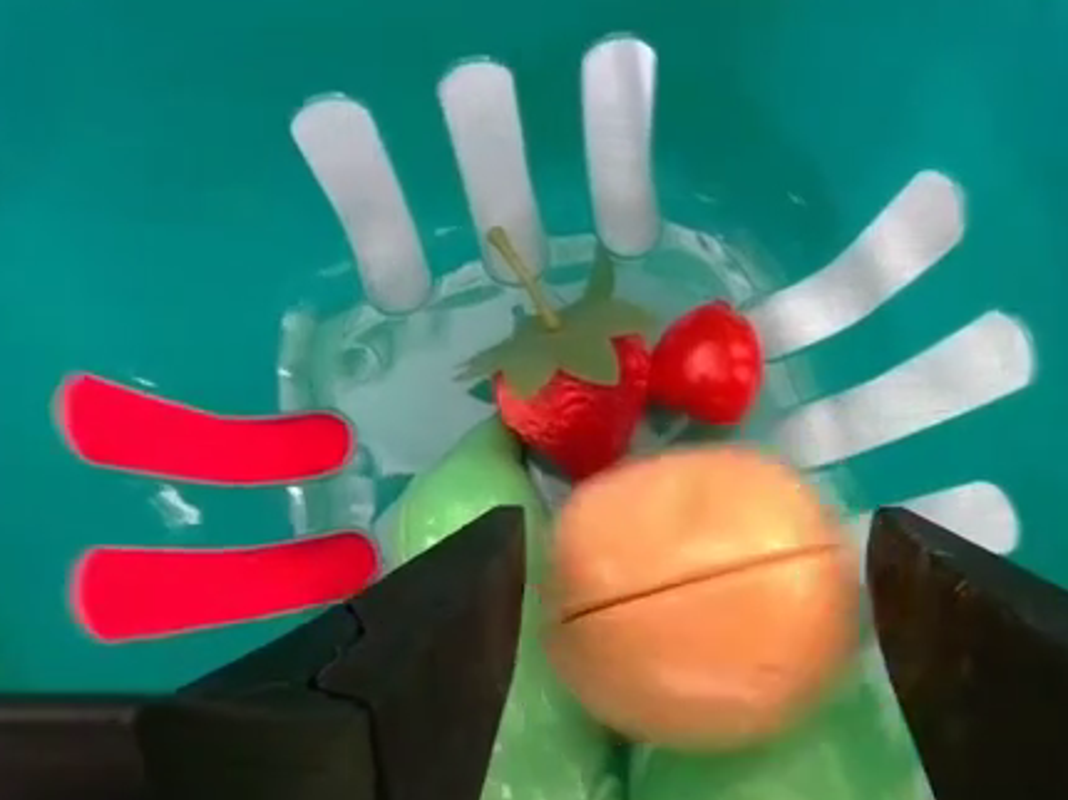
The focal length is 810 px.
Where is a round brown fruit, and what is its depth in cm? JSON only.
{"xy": [701, 597], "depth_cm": 10.5}
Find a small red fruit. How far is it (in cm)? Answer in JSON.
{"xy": [701, 363], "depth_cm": 16.1}
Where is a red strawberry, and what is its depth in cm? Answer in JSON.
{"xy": [570, 413], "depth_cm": 14.6}
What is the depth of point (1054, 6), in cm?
10.4
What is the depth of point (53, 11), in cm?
9.7
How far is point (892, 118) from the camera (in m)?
0.141
